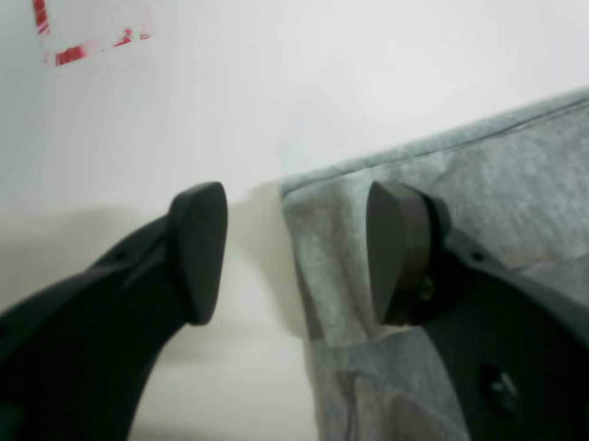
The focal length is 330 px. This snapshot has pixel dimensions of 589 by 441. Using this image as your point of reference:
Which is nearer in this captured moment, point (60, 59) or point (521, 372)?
point (521, 372)

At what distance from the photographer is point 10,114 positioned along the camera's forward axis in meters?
0.238

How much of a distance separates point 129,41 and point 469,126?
0.201 metres

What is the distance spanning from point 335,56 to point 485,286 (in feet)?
0.469

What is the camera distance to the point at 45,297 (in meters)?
0.062

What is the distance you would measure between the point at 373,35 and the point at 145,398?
10.01 inches

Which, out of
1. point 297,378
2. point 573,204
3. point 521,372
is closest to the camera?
point 521,372

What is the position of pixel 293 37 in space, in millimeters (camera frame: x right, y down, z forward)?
(0, -97, 178)

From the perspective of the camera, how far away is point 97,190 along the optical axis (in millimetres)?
220

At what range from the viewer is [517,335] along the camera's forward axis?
0.203 feet

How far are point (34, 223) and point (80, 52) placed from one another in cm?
12.0

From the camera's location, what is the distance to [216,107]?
19.3cm

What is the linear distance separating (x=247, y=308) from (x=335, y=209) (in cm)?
7.7

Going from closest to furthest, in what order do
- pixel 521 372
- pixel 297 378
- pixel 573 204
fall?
1. pixel 521 372
2. pixel 573 204
3. pixel 297 378

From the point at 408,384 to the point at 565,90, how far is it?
15.5 centimetres

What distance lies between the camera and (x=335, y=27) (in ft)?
0.560

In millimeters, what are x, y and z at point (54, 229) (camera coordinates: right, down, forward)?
(-164, 6, 233)

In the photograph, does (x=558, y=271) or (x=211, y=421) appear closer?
(x=558, y=271)

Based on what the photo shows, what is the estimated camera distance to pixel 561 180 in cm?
13.6

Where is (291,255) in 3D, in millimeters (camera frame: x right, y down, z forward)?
(-1, 19, 182)

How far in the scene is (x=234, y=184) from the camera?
192 millimetres

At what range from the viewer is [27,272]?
0.241 metres

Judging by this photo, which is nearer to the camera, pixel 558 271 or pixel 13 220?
pixel 558 271
